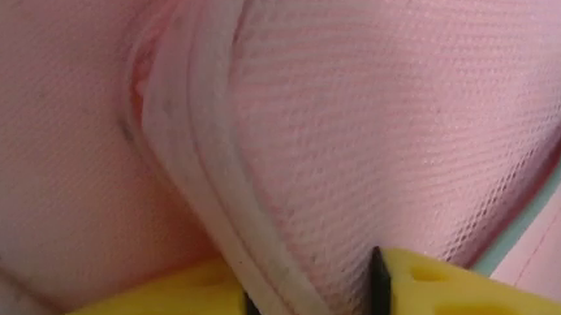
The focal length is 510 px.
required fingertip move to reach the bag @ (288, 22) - 0.2 in to the left; 1.8 in up; 0.2 in forward.
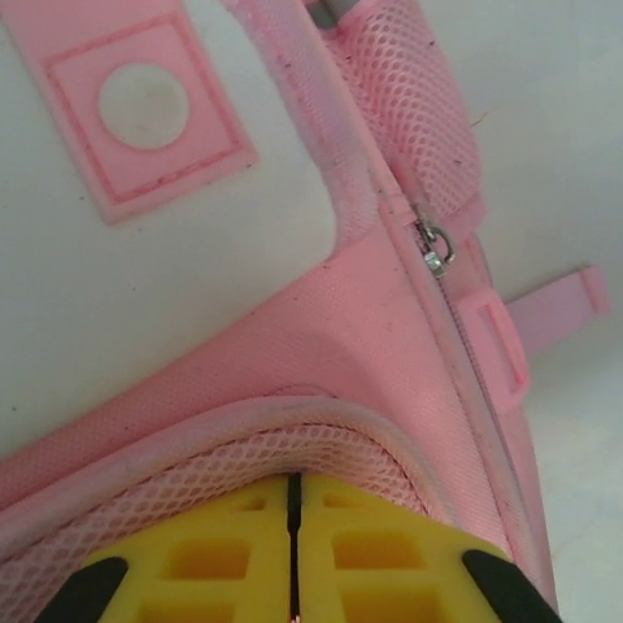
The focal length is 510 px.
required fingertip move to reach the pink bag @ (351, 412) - 0.4 in to the right; 0.7 in up; 0.1 in forward.
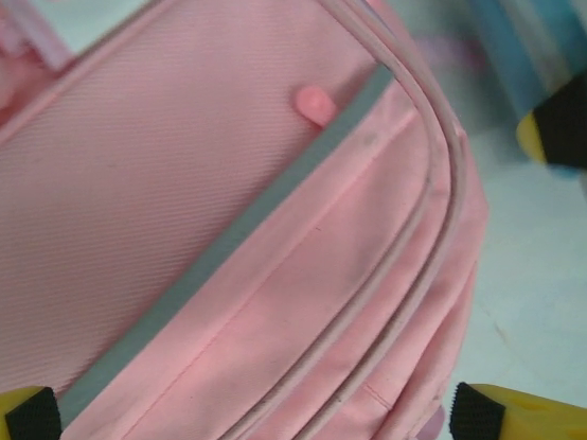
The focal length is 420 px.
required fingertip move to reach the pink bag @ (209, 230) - 0.7 in to the left; 0.2 in up; 3.6 in forward.
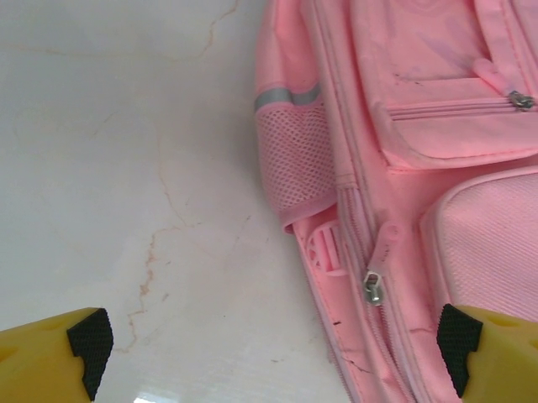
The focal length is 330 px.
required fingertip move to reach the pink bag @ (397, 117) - 2.8 in to the right; 1.3 in up; 4.8 in forward.
